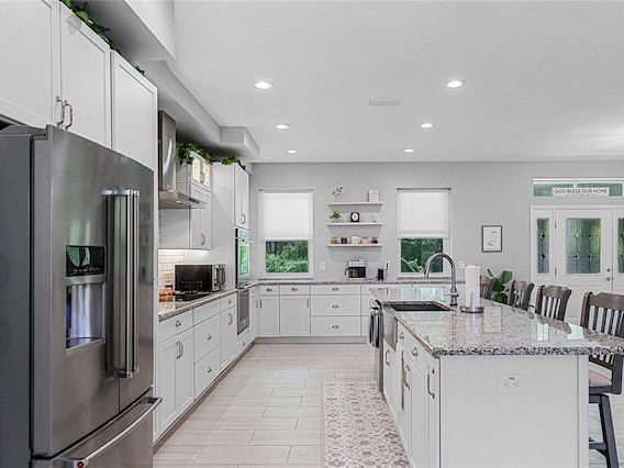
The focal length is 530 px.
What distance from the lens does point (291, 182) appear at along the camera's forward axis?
26.5 ft

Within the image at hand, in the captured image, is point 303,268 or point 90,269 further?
point 303,268

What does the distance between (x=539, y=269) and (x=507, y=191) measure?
1.29m

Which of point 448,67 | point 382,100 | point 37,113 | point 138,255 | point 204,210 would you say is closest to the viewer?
point 37,113

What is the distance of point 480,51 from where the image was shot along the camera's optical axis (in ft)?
11.5

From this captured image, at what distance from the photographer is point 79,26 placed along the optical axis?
226 centimetres

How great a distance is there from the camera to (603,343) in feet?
7.37

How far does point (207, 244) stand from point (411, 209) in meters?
3.51

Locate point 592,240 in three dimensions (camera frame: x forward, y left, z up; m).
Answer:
(7.94, -4.29, -0.09)

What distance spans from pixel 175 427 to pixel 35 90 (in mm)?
2802

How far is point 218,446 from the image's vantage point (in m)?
3.59

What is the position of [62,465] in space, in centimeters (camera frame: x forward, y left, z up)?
(177, 83, -77)

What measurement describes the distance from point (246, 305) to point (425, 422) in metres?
4.33

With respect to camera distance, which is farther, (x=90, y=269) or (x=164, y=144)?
(x=164, y=144)

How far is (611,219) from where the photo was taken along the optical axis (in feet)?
26.0

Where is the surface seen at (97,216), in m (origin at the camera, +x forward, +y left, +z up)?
(2.01, 0.81, 0.06)

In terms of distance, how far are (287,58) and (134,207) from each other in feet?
6.27

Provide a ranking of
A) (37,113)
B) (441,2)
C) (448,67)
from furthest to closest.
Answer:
(448,67) → (441,2) → (37,113)

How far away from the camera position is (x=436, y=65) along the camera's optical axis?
378 centimetres

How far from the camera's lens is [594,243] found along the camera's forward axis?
26.1 feet

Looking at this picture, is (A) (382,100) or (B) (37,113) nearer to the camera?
(B) (37,113)

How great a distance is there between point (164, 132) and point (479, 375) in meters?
3.26

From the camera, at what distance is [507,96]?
455 centimetres
